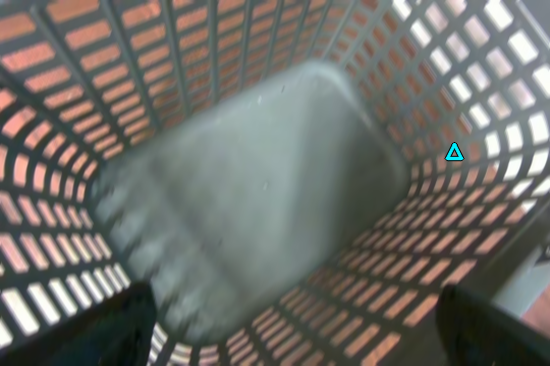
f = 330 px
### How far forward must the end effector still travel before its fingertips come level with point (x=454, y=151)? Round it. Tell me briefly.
25 centimeters from the fingertips.

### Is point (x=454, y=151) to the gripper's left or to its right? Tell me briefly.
Looks like right.

